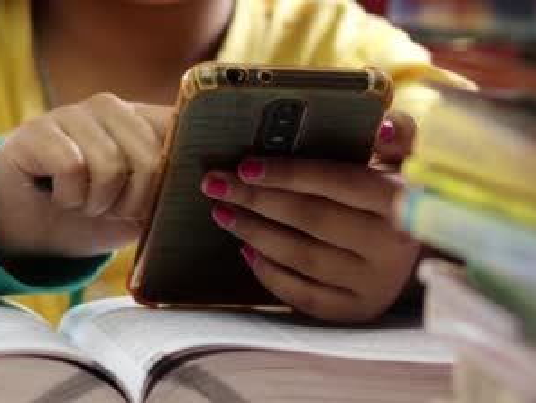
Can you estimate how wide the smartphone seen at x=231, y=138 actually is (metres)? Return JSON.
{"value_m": 0.087}
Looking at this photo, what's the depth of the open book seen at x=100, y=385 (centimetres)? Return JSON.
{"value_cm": 89.9}
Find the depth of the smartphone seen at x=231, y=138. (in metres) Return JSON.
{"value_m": 0.988}
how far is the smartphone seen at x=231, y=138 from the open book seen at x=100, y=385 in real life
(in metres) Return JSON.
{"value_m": 0.140}
